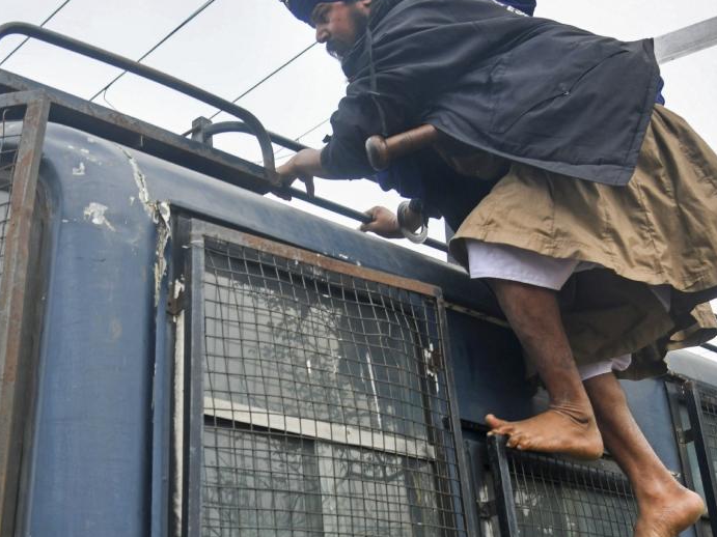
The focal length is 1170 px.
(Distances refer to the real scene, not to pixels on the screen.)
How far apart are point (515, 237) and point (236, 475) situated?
33.2 inches

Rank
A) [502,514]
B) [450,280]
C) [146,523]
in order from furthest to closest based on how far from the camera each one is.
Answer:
[450,280] → [502,514] → [146,523]

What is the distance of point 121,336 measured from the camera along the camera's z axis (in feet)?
6.80

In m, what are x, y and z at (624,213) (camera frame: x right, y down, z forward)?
(0.61, -0.13, 2.66)

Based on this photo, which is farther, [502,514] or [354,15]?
[354,15]

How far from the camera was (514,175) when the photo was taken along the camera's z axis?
2644mm

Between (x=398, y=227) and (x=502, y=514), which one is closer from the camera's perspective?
(x=502, y=514)

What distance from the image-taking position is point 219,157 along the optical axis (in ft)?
8.66

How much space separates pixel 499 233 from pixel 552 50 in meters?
0.47

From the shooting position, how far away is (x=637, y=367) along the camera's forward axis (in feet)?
9.71

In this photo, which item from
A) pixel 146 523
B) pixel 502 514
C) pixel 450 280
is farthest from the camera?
pixel 450 280

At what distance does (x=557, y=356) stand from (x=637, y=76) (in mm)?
669

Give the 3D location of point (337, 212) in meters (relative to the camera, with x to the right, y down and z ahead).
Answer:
(-0.05, -0.14, 2.87)

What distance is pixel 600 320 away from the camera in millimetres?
2781

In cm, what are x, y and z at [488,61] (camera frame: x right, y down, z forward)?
(30, -48, 269)

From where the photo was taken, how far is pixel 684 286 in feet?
8.85

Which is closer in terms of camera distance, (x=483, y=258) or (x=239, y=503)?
(x=239, y=503)

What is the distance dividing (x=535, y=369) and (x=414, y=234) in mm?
485

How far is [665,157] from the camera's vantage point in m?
2.80

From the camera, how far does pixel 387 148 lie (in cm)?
263

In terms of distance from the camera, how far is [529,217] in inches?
100

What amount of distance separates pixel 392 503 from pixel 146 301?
607 millimetres

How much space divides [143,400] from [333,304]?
497 millimetres
